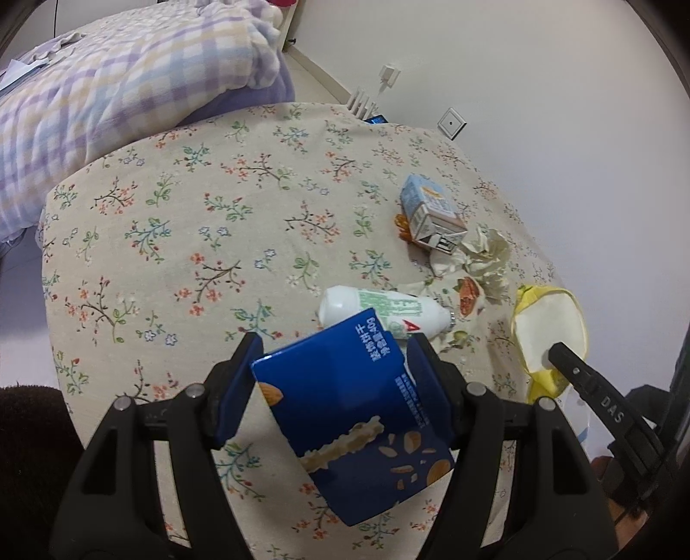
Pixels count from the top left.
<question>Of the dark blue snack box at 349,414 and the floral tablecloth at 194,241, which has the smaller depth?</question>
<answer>The dark blue snack box</answer>
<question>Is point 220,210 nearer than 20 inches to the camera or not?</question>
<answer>Yep</answer>
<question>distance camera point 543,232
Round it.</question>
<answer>22 inches</answer>
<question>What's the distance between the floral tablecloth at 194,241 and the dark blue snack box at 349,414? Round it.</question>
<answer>7 inches</answer>
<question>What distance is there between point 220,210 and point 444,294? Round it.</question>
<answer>9 inches</answer>
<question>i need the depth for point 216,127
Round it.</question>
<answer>10 inches</answer>
